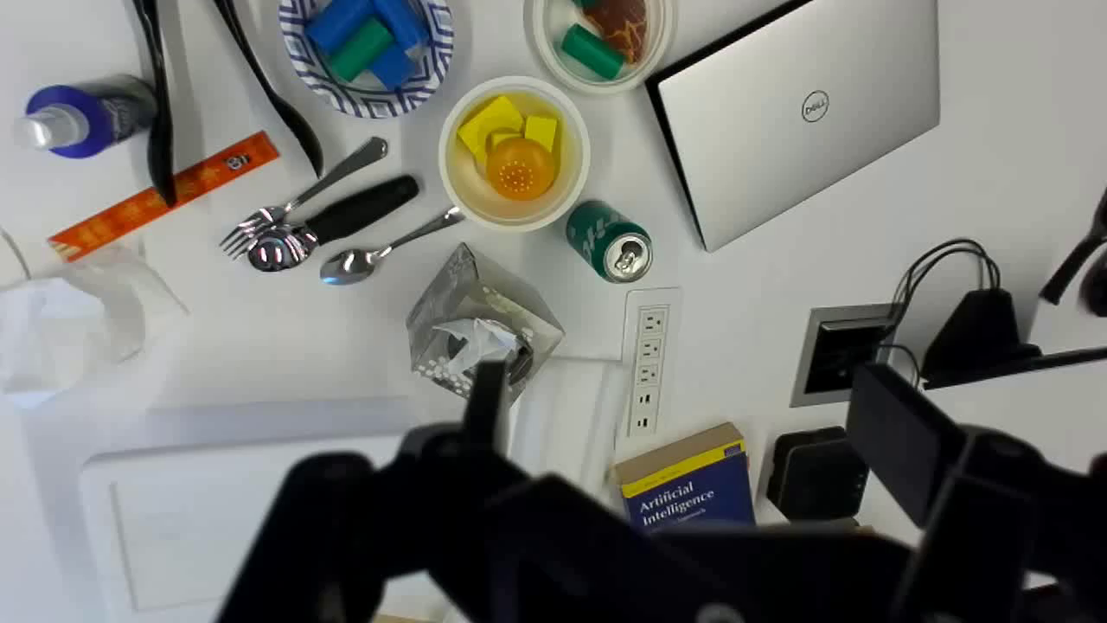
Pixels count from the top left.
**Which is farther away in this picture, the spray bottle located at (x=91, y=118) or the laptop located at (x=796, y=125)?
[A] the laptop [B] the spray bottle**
[A] the laptop

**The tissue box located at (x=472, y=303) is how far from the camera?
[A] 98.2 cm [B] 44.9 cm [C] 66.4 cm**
[C] 66.4 cm

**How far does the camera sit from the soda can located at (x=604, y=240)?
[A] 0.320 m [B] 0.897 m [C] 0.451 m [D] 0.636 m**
[D] 0.636 m

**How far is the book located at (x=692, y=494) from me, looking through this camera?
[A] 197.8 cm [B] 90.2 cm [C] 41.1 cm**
[B] 90.2 cm

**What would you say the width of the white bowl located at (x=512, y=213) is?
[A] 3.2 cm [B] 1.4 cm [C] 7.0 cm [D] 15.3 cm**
[D] 15.3 cm

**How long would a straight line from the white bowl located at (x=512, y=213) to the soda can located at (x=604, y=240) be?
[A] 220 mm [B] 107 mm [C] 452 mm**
[B] 107 mm

